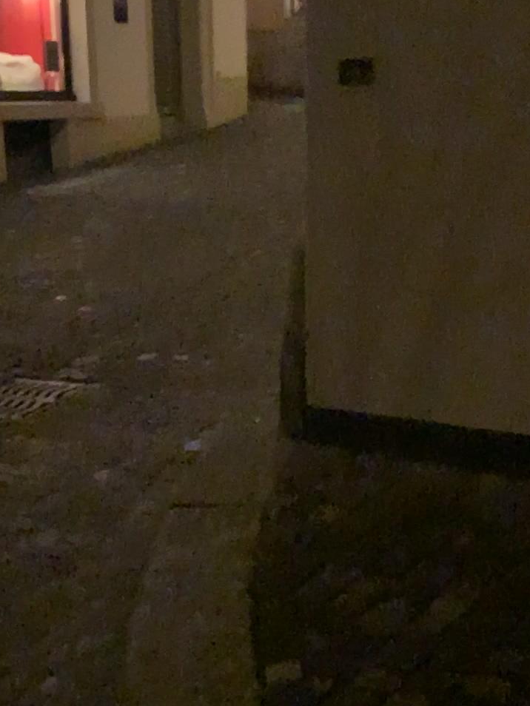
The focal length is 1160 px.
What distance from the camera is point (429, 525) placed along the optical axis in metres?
3.08

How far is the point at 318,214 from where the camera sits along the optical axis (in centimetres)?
363

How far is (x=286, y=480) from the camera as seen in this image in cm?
346

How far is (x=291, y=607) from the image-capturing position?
8.70 ft

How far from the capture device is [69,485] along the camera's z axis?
11.8 ft

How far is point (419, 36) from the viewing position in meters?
3.38

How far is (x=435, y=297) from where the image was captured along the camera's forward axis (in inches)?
138

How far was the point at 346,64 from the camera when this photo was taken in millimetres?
3478

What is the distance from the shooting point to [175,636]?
2.56 meters
